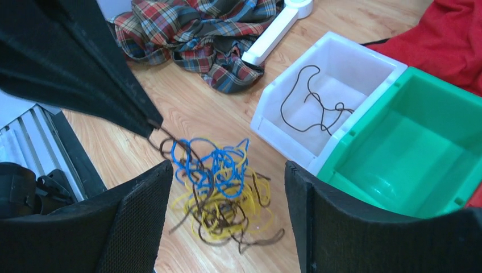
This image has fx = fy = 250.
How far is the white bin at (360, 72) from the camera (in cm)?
34.8
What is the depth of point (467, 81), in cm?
33.4
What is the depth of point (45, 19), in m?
0.089
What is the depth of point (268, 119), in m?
0.372
